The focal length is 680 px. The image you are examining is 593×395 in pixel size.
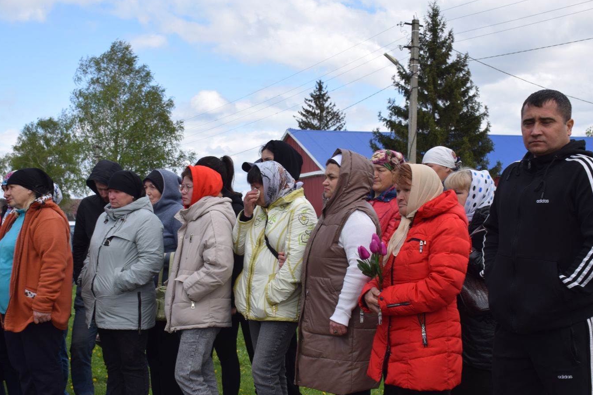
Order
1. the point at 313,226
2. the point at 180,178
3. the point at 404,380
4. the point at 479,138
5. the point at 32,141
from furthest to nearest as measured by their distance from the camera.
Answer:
the point at 32,141 → the point at 479,138 → the point at 180,178 → the point at 313,226 → the point at 404,380

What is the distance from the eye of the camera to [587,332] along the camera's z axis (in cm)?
326

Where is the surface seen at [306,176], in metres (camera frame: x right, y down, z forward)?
(0.59, -1.32, 42.43)

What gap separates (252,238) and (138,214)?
1.15 m

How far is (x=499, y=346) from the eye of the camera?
3523 millimetres

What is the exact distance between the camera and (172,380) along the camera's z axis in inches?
237

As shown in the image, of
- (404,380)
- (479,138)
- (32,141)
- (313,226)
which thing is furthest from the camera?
(32,141)

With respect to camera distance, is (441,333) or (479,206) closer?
(441,333)

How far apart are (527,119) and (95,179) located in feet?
13.5

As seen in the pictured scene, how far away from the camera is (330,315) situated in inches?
175

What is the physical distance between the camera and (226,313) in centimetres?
519

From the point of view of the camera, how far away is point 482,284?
4559 millimetres

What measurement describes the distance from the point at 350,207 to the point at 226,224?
1.14 meters

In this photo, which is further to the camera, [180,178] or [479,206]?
[180,178]

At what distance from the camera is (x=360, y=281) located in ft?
14.3

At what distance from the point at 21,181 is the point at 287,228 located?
2.42 meters

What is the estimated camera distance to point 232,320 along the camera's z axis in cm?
574

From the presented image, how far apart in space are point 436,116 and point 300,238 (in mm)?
30936

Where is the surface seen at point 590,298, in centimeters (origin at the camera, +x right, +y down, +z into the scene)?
(138, 47, 323)

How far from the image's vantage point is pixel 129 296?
5541mm

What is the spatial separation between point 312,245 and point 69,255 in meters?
2.28

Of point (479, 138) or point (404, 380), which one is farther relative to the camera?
point (479, 138)

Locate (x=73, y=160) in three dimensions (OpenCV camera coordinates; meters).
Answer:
(-15.37, -2.55, 46.55)
